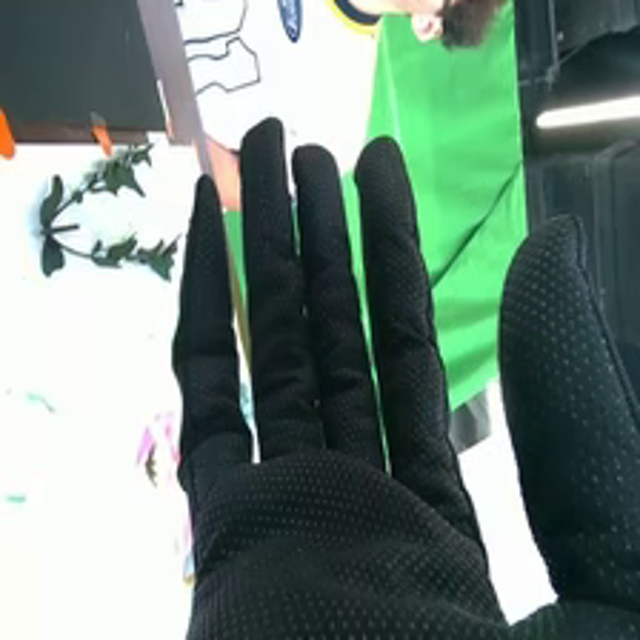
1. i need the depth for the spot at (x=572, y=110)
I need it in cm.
Along the camera's viewing axis, the spot at (x=572, y=110) is 206.6 cm out.
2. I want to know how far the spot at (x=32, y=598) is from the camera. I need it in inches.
The spot at (x=32, y=598) is at a depth of 5.3 in.
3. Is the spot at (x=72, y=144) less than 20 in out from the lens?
yes
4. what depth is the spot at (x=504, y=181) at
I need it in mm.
Measured from the camera, the spot at (x=504, y=181) is 1374 mm away.
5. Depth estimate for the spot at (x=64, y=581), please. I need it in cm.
Looking through the camera, the spot at (x=64, y=581) is about 14.6 cm away.
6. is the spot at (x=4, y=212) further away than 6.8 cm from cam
yes
